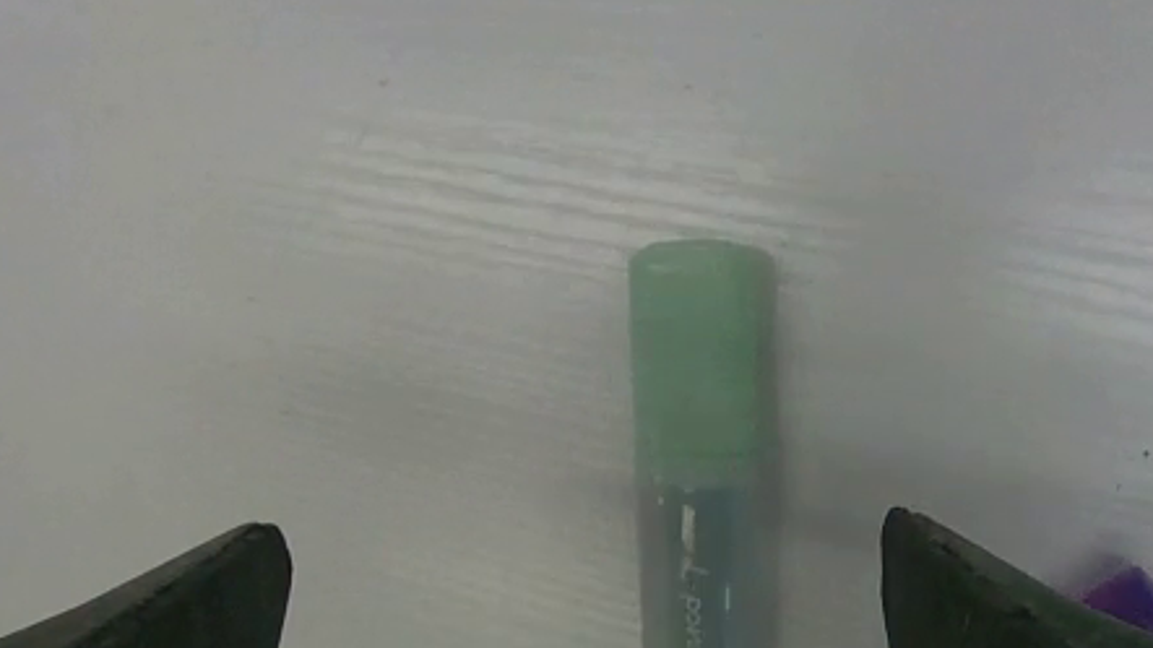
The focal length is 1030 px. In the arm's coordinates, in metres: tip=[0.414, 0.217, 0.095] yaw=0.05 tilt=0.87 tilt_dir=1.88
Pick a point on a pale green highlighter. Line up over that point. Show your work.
Pale green highlighter: pixel (704, 636)
Going straight down, the gripper lands at: (672, 494)
Offset right in the image ≈ 0.005 m
Offset up in the image ≈ -0.028 m
Image right, in the arm's axes = (cos(yaw), sin(yaw)) = (cos(0.05), sin(0.05)) = (0.999, 0.050)
Image up, in the arm's axes = (-sin(yaw), cos(yaw)) = (-0.050, 0.999)
Move = offset right × image right + offset up × image up = 0.005 × (0.999, 0.050) + (-0.028) × (-0.050, 0.999) = (0.006, -0.028) m
Target = tip + move = (0.414, 0.217) + (0.006, -0.028) = (0.420, 0.189) m
Length of the move = √(0.006² + (-0.028)²) = 0.029 m
Already lined up (within 0.02 m)? 0.029 ≥ 0.02, so no
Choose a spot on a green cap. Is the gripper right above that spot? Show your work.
Green cap: pixel (698, 365)
Going straight down, the gripper lands at: (672, 494)
Offset right in the image ≈ 0.005 m
Offset up in the image ≈ 0.026 m
Image right, in the arm's axes = (cos(yaw), sin(yaw)) = (cos(0.05), sin(0.05)) = (0.999, 0.050)
Image up, in the arm's axes = (-sin(yaw), cos(yaw)) = (-0.050, 0.999)
Move = offset right × image right + offset up × image up = 0.005 × (0.999, 0.050) + 0.026 × (-0.050, 0.999) = (0.004, 0.026) m
Target = tip + move = (0.414, 0.217) + (0.004, 0.026) = (0.418, 0.243) m
Length of the move = √(0.004² + 0.026²) = 0.026 m
Lined up (within 0.02 m)? 0.026 ≥ 0.02, so no
